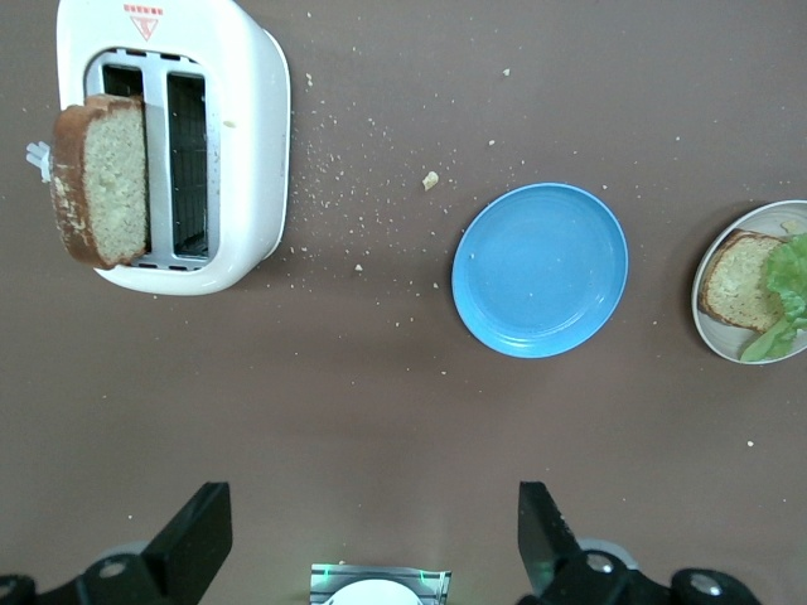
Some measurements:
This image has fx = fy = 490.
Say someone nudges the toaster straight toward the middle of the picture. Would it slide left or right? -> Right.
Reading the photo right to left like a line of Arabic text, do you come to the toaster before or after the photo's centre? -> After.
